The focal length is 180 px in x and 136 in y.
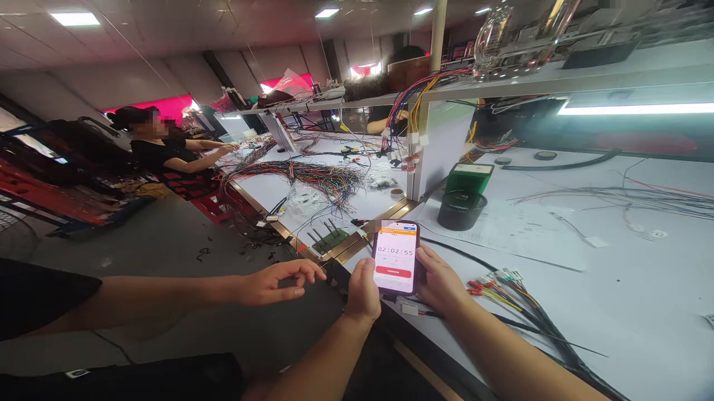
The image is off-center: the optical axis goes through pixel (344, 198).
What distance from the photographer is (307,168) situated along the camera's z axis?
0.887 metres

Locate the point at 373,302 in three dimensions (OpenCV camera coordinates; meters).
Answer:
(0.046, 0.218, 0.279)

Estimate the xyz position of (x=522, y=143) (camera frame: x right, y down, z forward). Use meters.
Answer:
(0.698, -0.293, 0.693)

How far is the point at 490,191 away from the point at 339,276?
1.743 ft

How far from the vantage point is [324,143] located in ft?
4.092

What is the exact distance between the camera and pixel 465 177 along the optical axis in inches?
16.65

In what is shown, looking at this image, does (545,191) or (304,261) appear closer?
(304,261)

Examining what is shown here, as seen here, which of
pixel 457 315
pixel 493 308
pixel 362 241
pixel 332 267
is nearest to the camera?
pixel 457 315

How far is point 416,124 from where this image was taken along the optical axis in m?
0.352

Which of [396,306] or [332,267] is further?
[332,267]

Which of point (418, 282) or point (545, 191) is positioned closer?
point (418, 282)

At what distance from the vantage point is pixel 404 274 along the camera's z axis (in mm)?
314

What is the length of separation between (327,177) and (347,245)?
412mm

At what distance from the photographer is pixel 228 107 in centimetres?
130.7

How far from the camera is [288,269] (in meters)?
0.278

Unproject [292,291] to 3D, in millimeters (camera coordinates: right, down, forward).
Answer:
(-77, 180, 257)

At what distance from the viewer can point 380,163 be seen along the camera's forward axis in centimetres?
79.7

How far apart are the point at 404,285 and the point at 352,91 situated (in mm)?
544

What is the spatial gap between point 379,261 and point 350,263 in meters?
0.104

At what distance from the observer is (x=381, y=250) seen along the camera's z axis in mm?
337

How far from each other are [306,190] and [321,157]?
17.86 inches

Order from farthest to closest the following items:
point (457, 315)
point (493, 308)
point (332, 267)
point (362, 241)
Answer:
point (362, 241) → point (332, 267) → point (493, 308) → point (457, 315)

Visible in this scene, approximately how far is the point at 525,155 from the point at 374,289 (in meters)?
0.820
